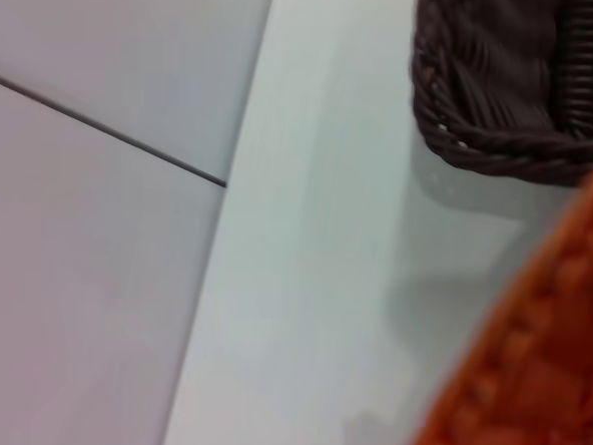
The spot at x=439, y=339 lies at roughly 11.9 inches from the camera.
Comparing the spot at x=345, y=298 and the spot at x=143, y=390, the more distant object is the spot at x=143, y=390.
The distance from the spot at x=367, y=18 to the spot at x=345, y=298 is 6.7 inches.
The spot at x=180, y=158 appears at a camera distance of 16.3 inches.
From the viewpoint of this photo, the spot at x=367, y=18 is 14.6 inches away.
From the viewpoint of this photo, the spot at x=199, y=107 is 16.6 inches away.
